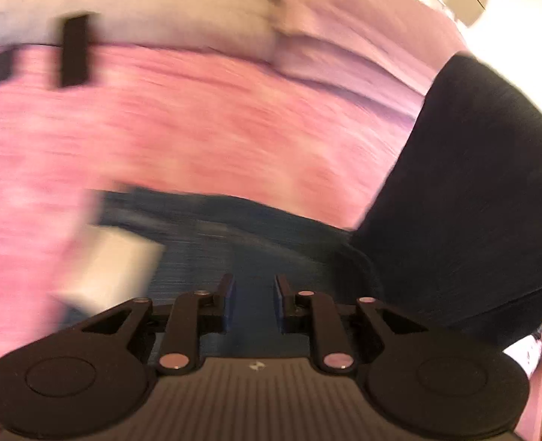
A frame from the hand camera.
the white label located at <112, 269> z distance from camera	8.5 in
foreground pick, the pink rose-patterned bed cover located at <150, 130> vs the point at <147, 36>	the pink rose-patterned bed cover located at <150, 130>
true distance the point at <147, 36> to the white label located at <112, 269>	15.8 in
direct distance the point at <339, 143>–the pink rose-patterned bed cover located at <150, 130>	12.4 in
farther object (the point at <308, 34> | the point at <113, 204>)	the point at <308, 34>
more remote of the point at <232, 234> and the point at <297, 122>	the point at <297, 122>
